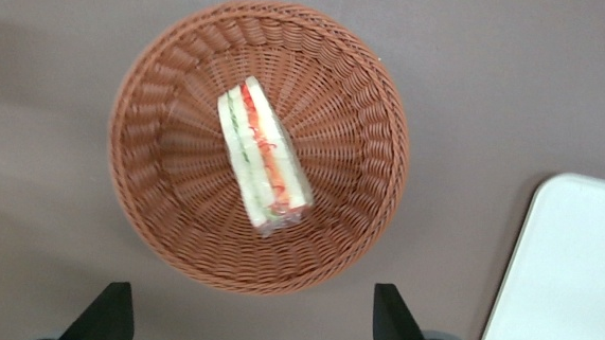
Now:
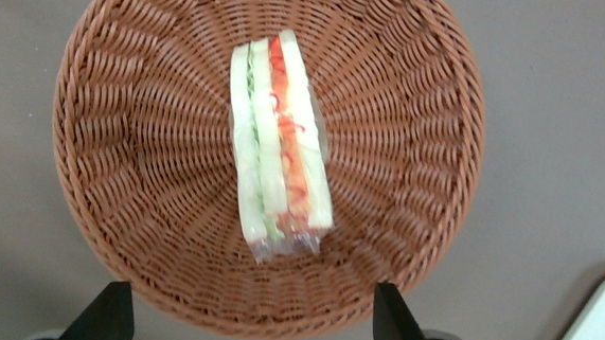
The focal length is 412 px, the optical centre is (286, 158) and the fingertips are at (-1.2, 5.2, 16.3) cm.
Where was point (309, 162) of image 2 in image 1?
[283, 167]
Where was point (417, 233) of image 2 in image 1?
[379, 190]
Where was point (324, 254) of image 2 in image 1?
[322, 221]
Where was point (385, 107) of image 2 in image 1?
[335, 108]
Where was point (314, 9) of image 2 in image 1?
[266, 54]
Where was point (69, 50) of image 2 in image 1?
[115, 106]
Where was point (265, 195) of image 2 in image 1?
[259, 196]
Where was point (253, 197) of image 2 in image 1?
[252, 199]
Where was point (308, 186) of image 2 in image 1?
[285, 183]
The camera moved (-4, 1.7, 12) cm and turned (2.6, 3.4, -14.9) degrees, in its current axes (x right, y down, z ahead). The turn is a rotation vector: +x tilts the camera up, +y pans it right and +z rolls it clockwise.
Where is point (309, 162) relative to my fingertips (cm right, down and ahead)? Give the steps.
Same point in image 1: (283, 167)
Lens distortion: small
With the camera's turn undone = (283, 167) rotated by (-2.6, -3.4, 14.9) degrees = (254, 181)
Shift in x = 254 - 309 = -55 px
Pixels from centre = 254 - 286 = -32 px
Depth = (focal length * move right - pixels from centre * move ahead) / shift = (412 * (-4) - (-32) * 12) / (-55) = (-1648 - (-384)) / (-55) = -1264 / (-55) = 23.0 cm
Right of the camera = (x - centre x) * depth / focal length = (309 - 286) * 23.0 / 412 = 1.3 cm
Down from the camera = (y - centre y) * depth / focal length = (162 - 158) * 23.0 / 412 = 0.2 cm
From the fingertips = (right, down, depth) - fingertips = (1.3, 0.2, 23.0) - (-1.2, 5.2, 16.3) = (2.5, -5.0, 6.7) cm
Between the fingers? no
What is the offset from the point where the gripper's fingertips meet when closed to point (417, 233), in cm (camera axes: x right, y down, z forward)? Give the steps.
Same point in image 1: (379, 190)
Lens distortion: small
With the camera's turn undone = (379, 190) rotated by (-2.6, -3.4, 14.9) degrees = (341, 228)
Shift in x = 341 - 417 = -76 px
Pixels from centre = 341 - 286 = 55 px
Depth = (focal length * move right - pixels from centre * move ahead) / shift = (412 * (-4) - 55 * 12) / (-76) = (-1648 - 660) / (-76) = -2308 / (-76) = 30.4 cm
Right of the camera = (x - centre x) * depth / focal length = (417 - 286) * 30.4 / 412 = 9.7 cm
Down from the camera = (y - centre y) * depth / focal length = (233 - 158) * 30.4 / 412 = 5.5 cm
From the fingertips = (right, down, depth) - fingertips = (9.7, 5.5, 30.4) - (-1.2, 5.2, 16.3) = (10.9, 0.3, 14.1) cm
Between the fingers? no
